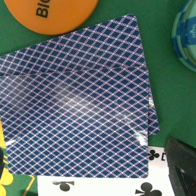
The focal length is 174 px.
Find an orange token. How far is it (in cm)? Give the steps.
Location: (52, 3)
Edge pixels: (8, 9), (93, 9)
Apparent size = 93 - 8 = 85 px
Physical size: about 4.2 cm
Distance from the camera = focal length * physical size / apparent size = 174 * 4.2 / 85 = 8.6 cm
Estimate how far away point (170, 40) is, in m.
0.080
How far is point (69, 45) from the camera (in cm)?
8.5
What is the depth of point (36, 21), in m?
0.083
